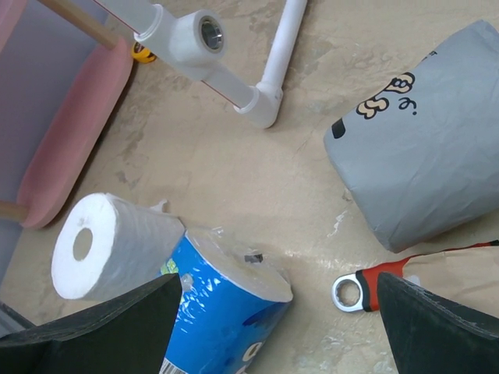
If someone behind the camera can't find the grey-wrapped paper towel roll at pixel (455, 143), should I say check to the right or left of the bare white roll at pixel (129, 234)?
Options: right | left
right
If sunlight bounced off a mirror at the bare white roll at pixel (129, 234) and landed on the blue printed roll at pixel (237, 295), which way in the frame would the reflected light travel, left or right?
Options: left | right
right
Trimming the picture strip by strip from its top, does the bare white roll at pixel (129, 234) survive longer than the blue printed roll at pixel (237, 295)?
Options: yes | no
no
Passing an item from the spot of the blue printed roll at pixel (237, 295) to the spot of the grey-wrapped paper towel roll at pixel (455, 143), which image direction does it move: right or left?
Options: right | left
right
